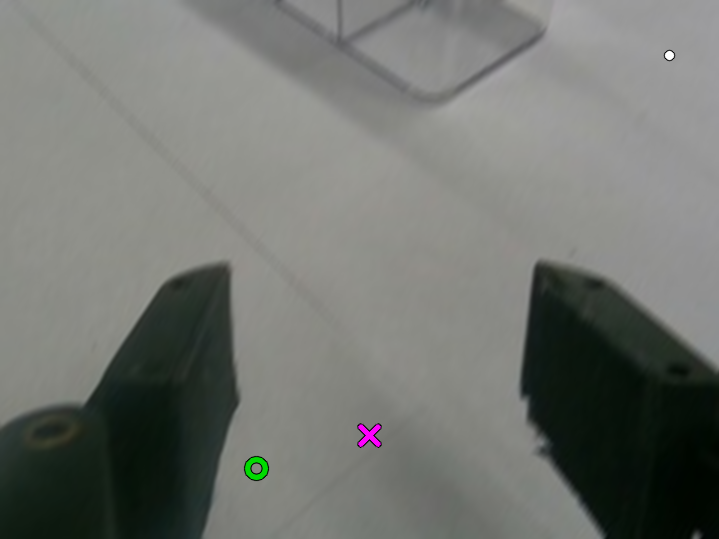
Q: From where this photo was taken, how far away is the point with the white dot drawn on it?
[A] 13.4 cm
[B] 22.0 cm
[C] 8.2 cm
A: B
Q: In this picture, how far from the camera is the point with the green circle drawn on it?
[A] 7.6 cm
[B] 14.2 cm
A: B
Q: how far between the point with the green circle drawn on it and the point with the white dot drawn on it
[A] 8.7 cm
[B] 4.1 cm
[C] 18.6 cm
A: C
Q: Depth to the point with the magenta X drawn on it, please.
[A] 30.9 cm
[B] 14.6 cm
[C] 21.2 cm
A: B
